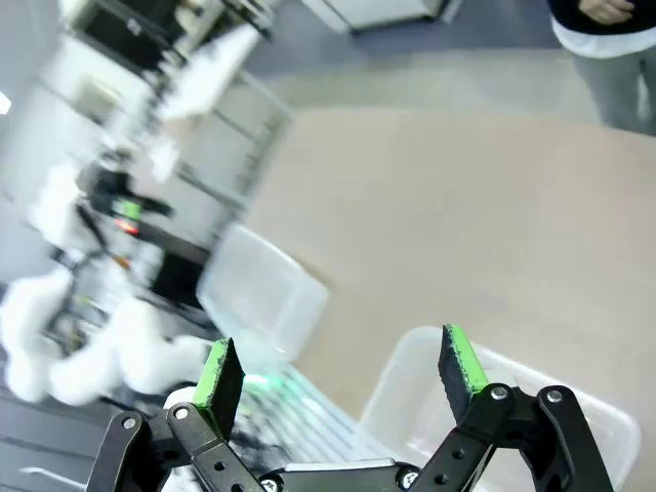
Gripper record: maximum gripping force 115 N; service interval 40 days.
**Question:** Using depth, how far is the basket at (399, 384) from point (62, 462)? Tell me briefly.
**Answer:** ~363.8 cm

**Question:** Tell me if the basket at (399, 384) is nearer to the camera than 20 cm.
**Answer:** No.

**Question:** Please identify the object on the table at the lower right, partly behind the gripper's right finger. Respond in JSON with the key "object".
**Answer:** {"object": "translucent plastic container"}

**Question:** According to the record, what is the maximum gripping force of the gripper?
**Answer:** The maximum gripping force of the gripper is recorded as 115 N.

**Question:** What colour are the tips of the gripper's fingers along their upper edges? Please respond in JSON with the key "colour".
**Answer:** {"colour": "green"}

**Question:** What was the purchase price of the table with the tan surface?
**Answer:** The purchase price of the table cannot be determined from the photo.

